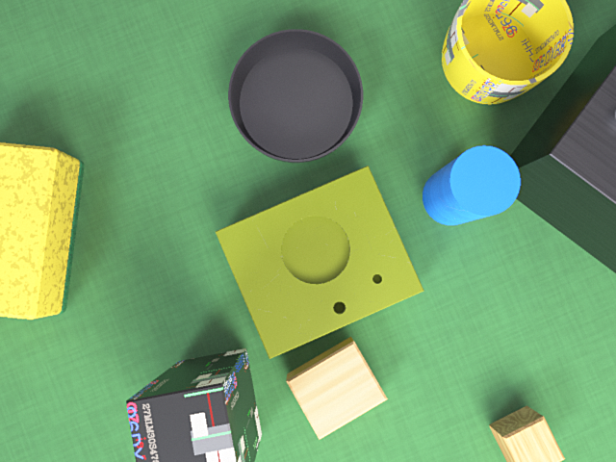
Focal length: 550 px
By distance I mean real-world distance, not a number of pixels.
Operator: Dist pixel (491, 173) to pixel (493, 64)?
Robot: 10 centimetres
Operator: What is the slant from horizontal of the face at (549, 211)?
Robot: 90 degrees
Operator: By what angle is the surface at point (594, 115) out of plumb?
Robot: 90 degrees
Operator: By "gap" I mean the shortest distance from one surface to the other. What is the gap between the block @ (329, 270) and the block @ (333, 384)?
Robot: 1 centimetre
